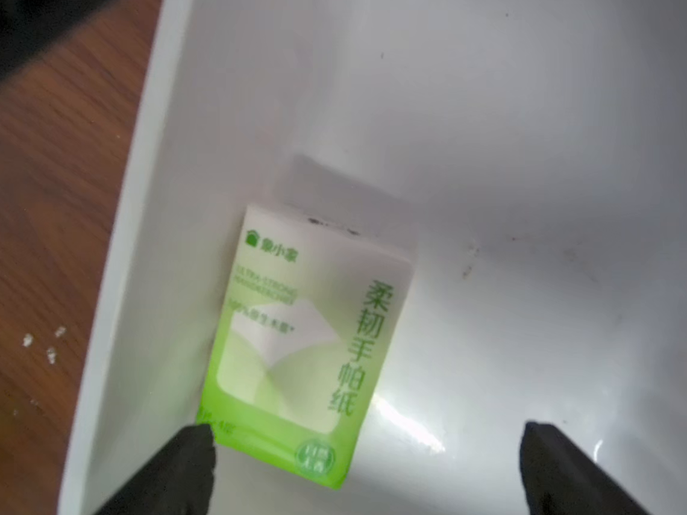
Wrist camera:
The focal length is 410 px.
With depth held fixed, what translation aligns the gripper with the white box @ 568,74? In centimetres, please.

right: 6.6 cm, then up: 6.8 cm

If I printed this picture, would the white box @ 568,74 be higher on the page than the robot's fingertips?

yes

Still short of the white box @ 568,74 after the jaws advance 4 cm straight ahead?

yes

